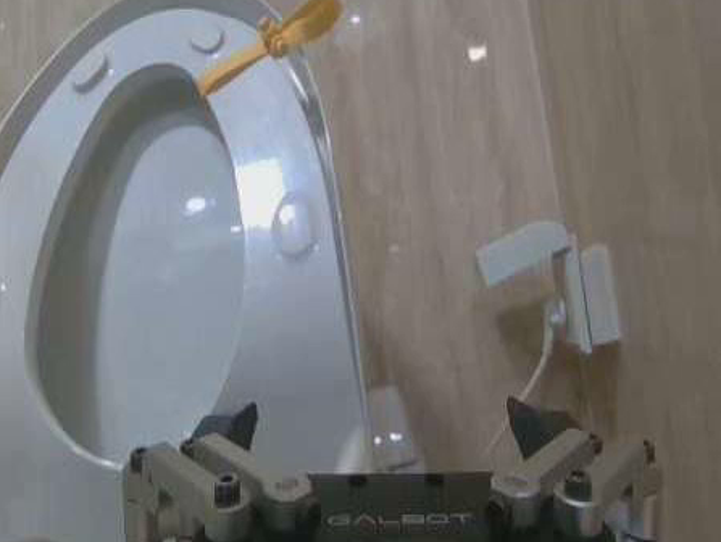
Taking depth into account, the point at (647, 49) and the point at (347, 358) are 32 cm apart.
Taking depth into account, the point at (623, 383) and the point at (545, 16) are 37 cm apart.
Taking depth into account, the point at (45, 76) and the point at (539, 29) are 62 cm apart.
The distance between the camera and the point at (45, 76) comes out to 57 cm.
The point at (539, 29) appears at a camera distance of 72 cm.
